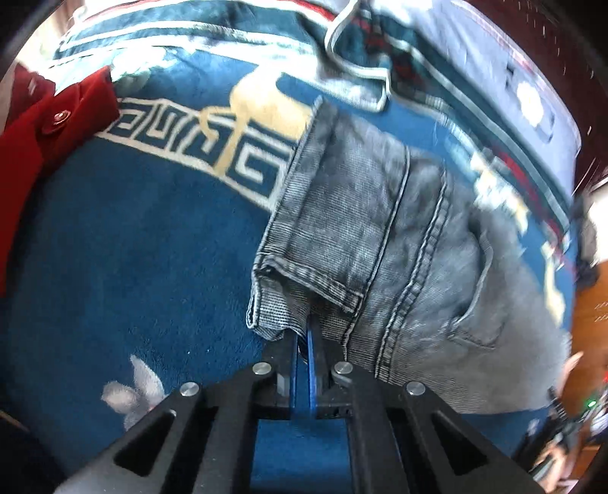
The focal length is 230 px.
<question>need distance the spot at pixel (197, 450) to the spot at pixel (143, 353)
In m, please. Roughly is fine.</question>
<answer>0.11 metres</answer>
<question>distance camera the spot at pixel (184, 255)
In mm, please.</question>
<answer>About 143 millimetres from the camera.</answer>
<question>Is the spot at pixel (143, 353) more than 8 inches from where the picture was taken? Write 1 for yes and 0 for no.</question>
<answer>0</answer>
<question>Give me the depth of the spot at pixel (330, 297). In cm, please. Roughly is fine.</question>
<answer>13 centimetres, roughly.</answer>
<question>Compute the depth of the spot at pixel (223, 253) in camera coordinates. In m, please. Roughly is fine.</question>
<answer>Roughly 0.15 metres.</answer>
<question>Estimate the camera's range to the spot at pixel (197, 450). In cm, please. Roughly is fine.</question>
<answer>Somewhere near 5 centimetres.</answer>
